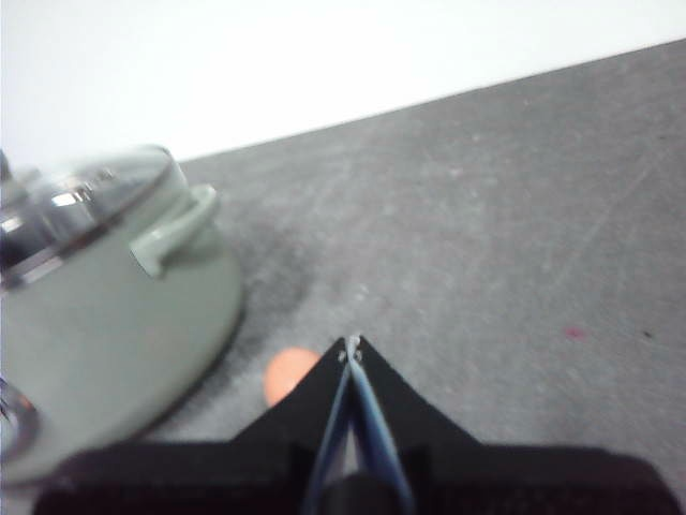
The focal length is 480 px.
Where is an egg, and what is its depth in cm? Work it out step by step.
Location: (291, 373)
Edges: (263, 392), (307, 349)
Size in pixels = √((307 - 263)² + (392 - 349)²) = 62 px
Actual size ≈ 3.6 cm
Distance = focal length · actual size / size in pixels = 480 · 3.6 / 62 = 27.9 cm
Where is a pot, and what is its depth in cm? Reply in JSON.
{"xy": [108, 302], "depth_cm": 28.3}
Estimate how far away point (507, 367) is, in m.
0.281
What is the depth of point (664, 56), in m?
0.597
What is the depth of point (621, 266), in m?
0.319
